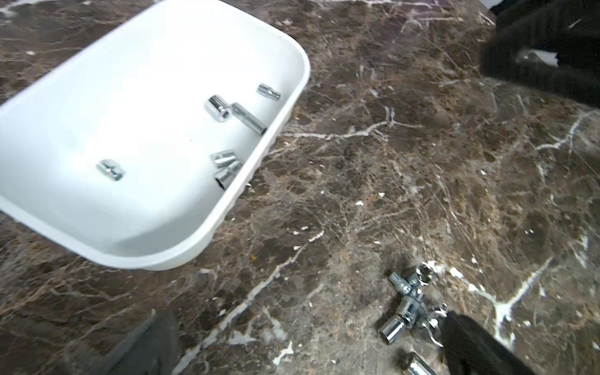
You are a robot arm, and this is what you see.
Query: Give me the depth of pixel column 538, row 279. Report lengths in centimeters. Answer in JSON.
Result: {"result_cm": 28.2}
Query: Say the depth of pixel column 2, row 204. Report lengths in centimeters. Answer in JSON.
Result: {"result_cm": 16.7}
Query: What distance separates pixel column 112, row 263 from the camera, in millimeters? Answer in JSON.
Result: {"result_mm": 165}
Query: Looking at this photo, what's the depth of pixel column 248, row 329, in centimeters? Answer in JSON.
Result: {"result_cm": 22.1}
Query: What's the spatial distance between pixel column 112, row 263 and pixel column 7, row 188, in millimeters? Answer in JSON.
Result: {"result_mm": 91}
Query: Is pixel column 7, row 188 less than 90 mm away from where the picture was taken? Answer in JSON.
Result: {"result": false}
